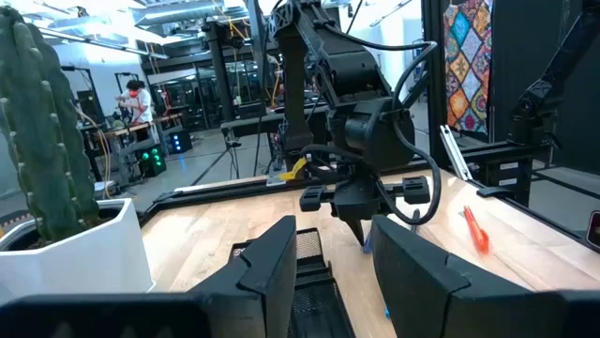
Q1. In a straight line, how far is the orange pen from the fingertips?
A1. Approx. 405 mm.

